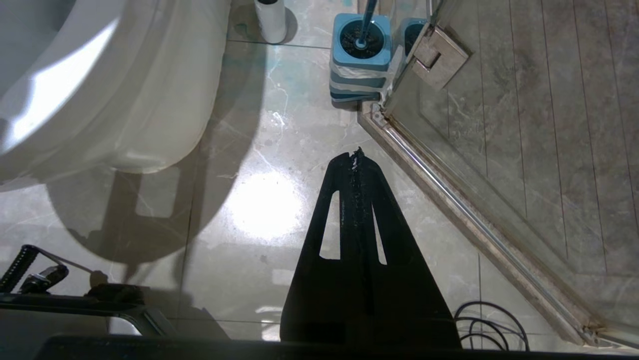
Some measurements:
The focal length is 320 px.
Depth estimate for pixel 110,251, please. Report lengths in centimeters. A rough figure will do. Reply in plain English.

Pixel 110,251 appears at a camera distance of 62 cm.

The floor at 259,200 is less than 100 cm from camera, true? Write 1 for yes and 0 for no.

1

camera to pixel 393,146 distance pls
Report lengths in centimeters. A rough figure will do. Reply in plain English.

The depth of pixel 393,146 is 65 cm.

closer one? pixel 153,101 / pixel 582,80
Reply in plain English.

Of pixel 153,101 and pixel 582,80, the one in front from the camera's view is pixel 582,80.

depth check: pixel 499,105 beyond pixel 532,284? Write 1 for yes and 0 for no.

0

Depth estimate for pixel 537,317, please. Report lengths in centimeters. A rough figure will do. Reply in plain English.

In camera coordinates, pixel 537,317 has a depth of 61 cm.

